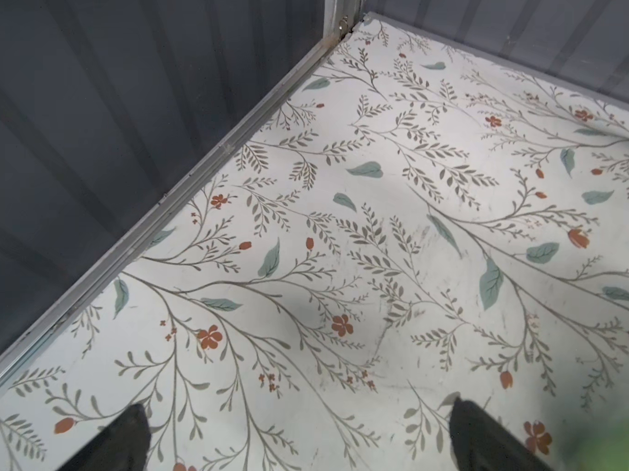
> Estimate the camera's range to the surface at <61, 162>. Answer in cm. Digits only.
21.1
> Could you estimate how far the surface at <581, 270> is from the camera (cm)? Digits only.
24.1
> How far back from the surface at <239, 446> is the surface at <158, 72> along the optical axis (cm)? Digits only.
7.1
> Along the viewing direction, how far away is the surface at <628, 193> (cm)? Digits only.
28.0
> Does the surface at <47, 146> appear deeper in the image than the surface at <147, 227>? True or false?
False.
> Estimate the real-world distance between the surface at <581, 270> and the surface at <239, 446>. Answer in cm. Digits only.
26.8
